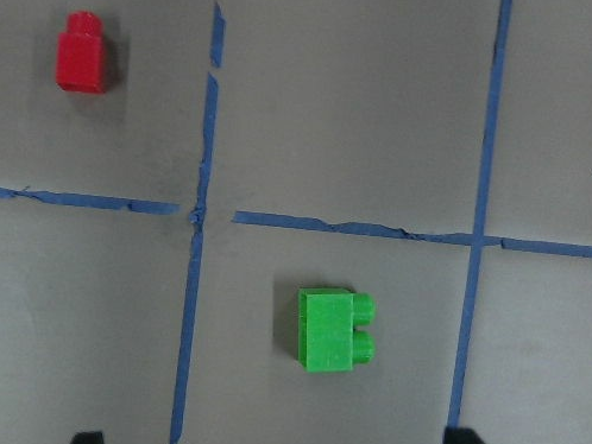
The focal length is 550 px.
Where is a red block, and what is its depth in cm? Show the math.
Pixel: (80, 65)
Opposite edges: (79, 91), (83, 10)
Apparent span = √((83 − 79)² + (91 − 10)²) = 81 px
Physical span ≈ 6.0 cm
Distance from the camera = focal length × physical span ÷ apparent span = 550 × 6.0 ÷ 81 = 40.7 cm
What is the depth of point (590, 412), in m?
0.492
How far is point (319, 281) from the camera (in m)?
0.467
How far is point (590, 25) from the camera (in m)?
0.467
